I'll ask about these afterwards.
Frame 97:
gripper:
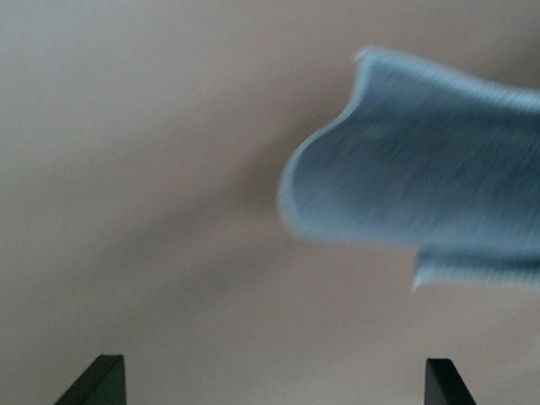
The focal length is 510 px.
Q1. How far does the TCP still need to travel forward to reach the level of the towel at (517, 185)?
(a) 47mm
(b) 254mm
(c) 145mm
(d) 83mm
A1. c

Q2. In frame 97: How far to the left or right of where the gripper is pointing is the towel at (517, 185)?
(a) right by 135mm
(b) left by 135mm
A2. a

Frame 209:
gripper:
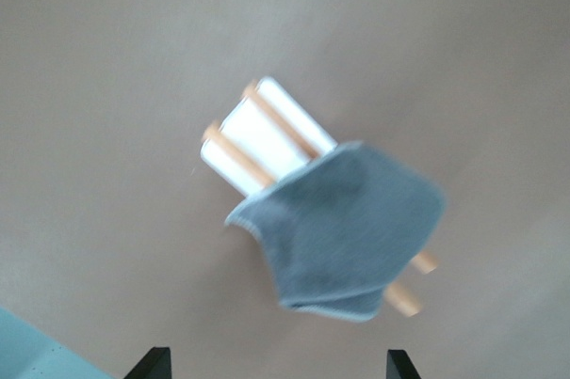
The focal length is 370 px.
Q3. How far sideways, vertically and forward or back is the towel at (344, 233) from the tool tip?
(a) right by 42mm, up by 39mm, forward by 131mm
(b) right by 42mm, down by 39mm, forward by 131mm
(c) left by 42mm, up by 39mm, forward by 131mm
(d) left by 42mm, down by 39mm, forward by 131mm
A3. a

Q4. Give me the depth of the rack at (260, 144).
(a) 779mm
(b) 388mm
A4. b

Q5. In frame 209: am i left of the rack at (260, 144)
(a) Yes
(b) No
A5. b

